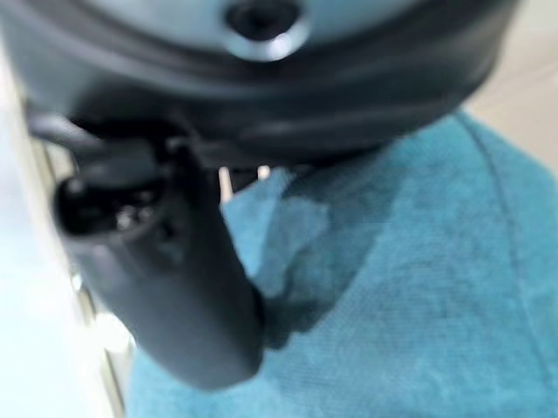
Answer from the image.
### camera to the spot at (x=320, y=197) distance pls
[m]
0.105

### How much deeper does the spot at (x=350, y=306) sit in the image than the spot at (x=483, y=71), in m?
0.041

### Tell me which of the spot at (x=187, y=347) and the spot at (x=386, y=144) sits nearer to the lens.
spot at (x=187, y=347)

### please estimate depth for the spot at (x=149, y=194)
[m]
0.065

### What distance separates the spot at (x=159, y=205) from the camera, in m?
0.061

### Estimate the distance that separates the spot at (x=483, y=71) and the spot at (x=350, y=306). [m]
0.076

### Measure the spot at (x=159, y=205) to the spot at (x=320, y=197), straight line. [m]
0.063

